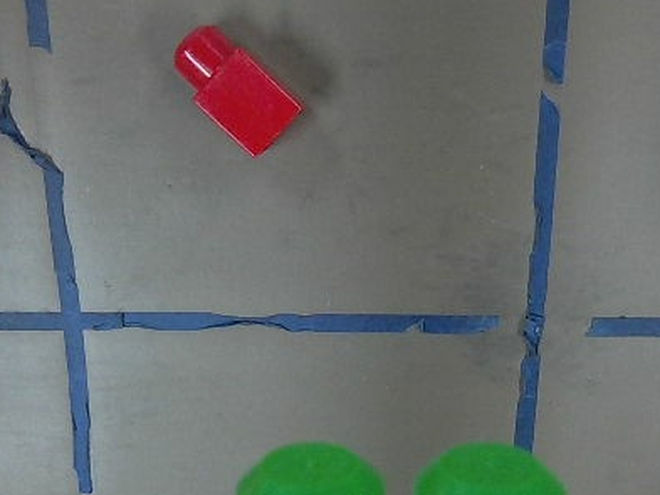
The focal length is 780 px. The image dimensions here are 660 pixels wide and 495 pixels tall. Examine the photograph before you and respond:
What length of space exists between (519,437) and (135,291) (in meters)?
0.21

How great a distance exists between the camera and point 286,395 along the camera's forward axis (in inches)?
15.94

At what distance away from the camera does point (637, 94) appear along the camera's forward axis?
1.192 feet

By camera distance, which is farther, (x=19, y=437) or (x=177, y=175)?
(x=19, y=437)

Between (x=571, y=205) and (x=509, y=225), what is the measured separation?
1.21 inches

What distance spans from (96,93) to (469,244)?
0.627 ft

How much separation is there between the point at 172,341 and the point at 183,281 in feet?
0.11

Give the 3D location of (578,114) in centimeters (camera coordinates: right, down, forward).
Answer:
(11.5, -6.1, 36.6)

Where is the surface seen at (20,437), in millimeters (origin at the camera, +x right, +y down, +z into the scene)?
(-167, 103, 416)

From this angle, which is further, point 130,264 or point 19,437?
point 19,437

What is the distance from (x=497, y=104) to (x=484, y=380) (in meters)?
0.14

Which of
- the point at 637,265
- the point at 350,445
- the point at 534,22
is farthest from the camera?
the point at 350,445

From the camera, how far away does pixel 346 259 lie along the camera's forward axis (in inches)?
15.21

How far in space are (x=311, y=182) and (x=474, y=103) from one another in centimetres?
8.4

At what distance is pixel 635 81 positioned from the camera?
0.36 meters

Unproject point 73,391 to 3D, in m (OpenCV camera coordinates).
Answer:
(-0.136, 0.076, 0.408)

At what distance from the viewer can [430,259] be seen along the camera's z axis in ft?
1.26

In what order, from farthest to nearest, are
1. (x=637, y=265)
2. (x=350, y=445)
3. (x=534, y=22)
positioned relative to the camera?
(x=350, y=445) > (x=637, y=265) > (x=534, y=22)

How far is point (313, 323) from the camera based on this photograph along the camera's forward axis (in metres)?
0.40

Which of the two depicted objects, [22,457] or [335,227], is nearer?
[335,227]

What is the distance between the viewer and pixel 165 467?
41.7 centimetres

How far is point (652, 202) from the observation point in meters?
0.38

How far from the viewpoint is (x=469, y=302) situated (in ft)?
1.28
